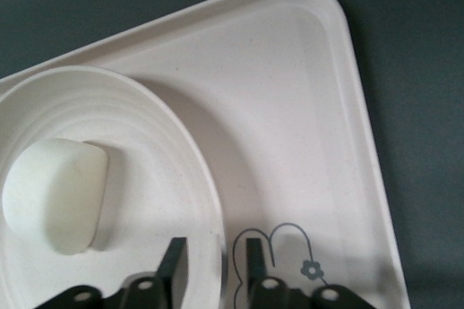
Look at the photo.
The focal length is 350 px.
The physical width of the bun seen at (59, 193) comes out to 4.9 centimeters.
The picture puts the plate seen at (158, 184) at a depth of 19.3 centimeters.
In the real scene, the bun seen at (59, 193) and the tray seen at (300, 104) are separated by 12.7 centimeters, point to point.
